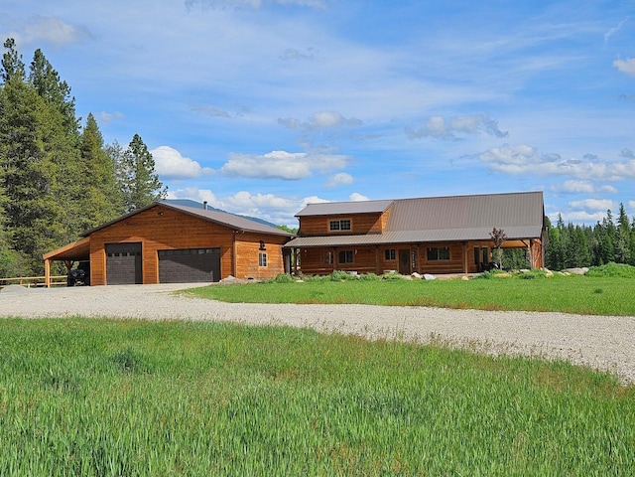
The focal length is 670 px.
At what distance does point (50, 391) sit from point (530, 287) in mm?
23106

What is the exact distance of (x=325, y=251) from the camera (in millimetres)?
47250

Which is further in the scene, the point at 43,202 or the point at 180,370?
the point at 43,202

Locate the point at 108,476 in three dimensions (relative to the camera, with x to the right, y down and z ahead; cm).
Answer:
(-146, 166, 464)

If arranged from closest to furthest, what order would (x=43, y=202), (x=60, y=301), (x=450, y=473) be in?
(x=450, y=473) < (x=60, y=301) < (x=43, y=202)

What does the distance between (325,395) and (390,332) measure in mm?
7316

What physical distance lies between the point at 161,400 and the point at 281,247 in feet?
133

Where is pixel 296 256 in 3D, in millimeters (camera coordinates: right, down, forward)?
(-1587, 1365, 49469)

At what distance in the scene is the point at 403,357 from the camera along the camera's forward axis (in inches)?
393

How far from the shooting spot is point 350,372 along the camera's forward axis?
892cm

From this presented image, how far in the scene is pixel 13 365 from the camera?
9.42 m

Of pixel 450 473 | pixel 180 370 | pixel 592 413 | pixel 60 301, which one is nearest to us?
pixel 450 473

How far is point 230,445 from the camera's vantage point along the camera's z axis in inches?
210

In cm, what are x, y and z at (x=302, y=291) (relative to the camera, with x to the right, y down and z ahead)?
(-65, 223, 2791)

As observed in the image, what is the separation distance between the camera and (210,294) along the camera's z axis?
2808 centimetres

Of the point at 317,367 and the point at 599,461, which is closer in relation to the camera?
the point at 599,461

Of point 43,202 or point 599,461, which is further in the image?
point 43,202

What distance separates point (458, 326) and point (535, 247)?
3311 cm

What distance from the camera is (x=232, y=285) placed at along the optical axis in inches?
1353

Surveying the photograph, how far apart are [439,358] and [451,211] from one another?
3992 centimetres

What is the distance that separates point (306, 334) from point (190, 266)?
28852 mm

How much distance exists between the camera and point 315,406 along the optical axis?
662 cm

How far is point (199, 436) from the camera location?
5492 mm
